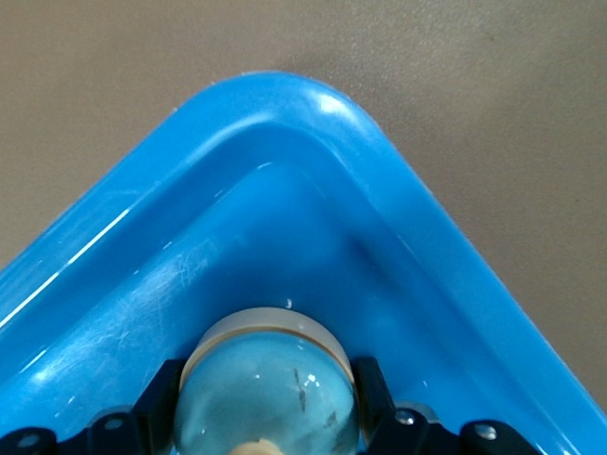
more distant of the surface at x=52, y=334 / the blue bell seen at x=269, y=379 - The surface at x=52, y=334.
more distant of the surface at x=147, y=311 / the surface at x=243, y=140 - The surface at x=147, y=311.
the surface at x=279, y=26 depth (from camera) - 13.7 cm.
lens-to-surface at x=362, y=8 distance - 13.5 cm.
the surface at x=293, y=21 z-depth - 13.6 cm.
